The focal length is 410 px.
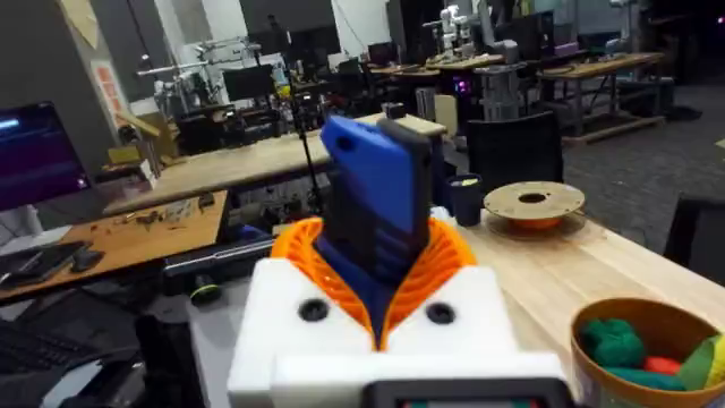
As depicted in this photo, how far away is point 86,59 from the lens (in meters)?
3.04

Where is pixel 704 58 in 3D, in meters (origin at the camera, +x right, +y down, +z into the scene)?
(4.060, -1.681, 4.983)

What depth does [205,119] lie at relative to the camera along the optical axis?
146.16 inches

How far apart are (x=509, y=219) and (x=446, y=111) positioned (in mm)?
3265

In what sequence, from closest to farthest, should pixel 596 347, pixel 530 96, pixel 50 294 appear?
pixel 596 347
pixel 50 294
pixel 530 96

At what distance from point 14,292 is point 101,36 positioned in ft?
10.19

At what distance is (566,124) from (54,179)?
13.876 ft

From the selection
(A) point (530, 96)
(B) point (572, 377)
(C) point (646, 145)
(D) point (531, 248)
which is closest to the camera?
(B) point (572, 377)

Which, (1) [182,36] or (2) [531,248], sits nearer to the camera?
(2) [531,248]

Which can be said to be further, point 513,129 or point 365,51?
point 365,51

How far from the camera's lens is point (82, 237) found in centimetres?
175.3

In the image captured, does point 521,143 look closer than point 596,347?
No

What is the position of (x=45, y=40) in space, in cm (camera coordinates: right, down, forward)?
(-221.7, -108.9, 285.4)

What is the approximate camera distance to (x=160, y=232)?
164.2 cm

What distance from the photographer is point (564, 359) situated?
21.15 inches

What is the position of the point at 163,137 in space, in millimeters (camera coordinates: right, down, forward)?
(-1522, -450, 3099)

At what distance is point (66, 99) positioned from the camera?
2960 millimetres

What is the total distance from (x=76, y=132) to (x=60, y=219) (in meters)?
1.16

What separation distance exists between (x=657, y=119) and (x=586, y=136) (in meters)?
0.83

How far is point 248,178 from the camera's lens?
7.411ft

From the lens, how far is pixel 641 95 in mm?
4261

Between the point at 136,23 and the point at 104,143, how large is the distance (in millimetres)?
2169

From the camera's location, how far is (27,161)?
1686 mm
